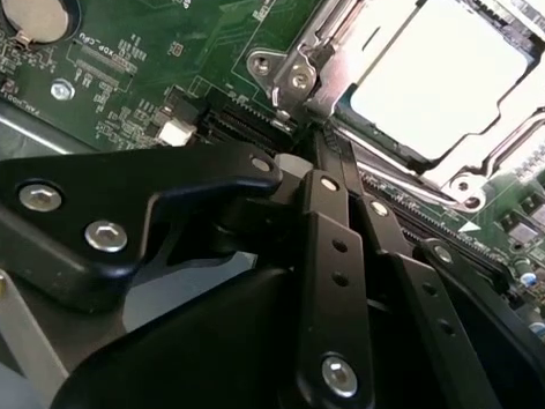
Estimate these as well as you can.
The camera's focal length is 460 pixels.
Prompt: What's the camera's distance to the point at (170, 387), in cm? Round it. Format: JSON
Response: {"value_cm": 6}

Prompt: Distance of the point at (170, 387) relative to the point at (542, 331), in cm? Round it. Format: JSON
Response: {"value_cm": 20}

Prompt: Can you tell me whether the point at (542, 331) or the point at (169, 379) is closer to the camera? Format: JSON
Response: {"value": "point at (169, 379)"}

Prompt: What's the camera depth reading for the point at (178, 358), in cm? Round it. Format: JSON
Response: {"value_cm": 7}

